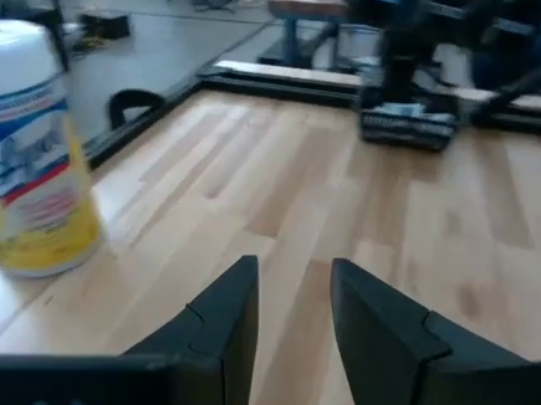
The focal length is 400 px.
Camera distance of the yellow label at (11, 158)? 0.321 m.
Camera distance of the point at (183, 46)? 4.018 m.
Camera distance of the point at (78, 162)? 0.368 m.
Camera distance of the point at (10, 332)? 0.344 m.
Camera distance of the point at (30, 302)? 0.371 m.
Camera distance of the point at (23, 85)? 0.300 m.
